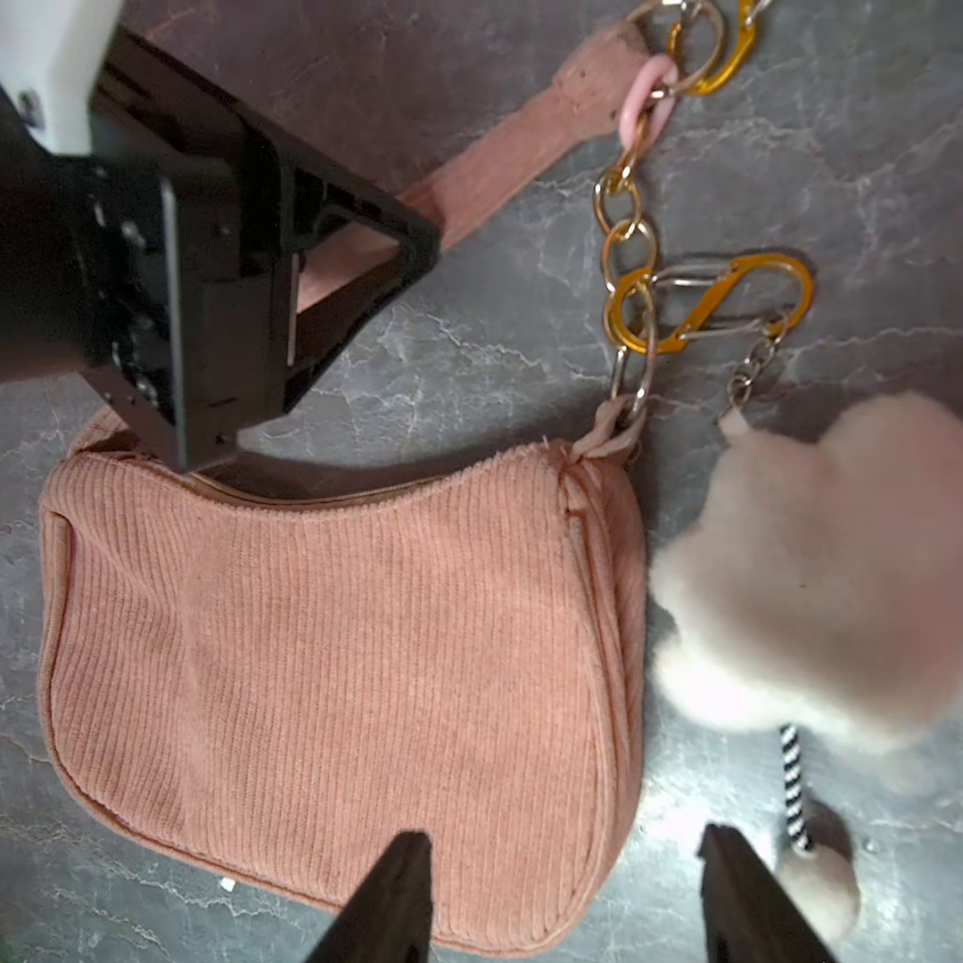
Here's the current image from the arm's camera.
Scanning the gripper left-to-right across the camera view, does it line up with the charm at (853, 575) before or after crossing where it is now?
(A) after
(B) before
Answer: (A) after
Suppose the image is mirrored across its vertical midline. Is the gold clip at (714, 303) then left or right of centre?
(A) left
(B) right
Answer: (A) left
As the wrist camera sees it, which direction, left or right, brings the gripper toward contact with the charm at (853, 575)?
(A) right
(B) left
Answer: (A) right
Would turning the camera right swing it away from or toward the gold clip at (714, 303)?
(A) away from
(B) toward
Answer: (B) toward
